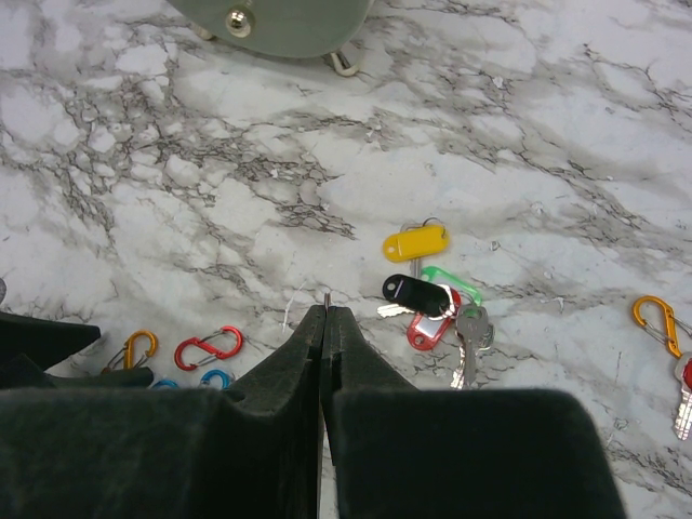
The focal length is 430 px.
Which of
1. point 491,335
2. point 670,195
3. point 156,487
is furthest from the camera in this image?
point 670,195

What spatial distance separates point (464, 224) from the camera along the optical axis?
1.045ft

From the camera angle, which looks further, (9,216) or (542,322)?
(9,216)

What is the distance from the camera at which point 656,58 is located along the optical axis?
1.148 ft

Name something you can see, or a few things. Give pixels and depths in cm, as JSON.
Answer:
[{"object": "keys", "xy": [427, 290], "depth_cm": 29.4}]

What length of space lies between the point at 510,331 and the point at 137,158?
34.2 cm

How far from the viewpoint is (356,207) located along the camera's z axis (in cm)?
33.5

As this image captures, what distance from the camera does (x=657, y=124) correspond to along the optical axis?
1.078 feet

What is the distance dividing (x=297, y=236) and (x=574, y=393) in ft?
0.723

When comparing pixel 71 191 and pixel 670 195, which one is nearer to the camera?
pixel 670 195

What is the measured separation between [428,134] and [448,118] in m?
0.023

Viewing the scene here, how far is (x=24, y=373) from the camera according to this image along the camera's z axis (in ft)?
0.630

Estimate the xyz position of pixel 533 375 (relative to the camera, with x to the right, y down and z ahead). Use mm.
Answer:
(121, 75, 276)

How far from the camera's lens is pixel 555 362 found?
0.910 ft

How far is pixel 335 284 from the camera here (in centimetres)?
31.5

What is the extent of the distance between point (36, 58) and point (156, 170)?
0.711 ft

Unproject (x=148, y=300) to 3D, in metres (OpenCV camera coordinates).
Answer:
(-0.155, 0.030, 0.329)

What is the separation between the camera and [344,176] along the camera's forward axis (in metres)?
0.345
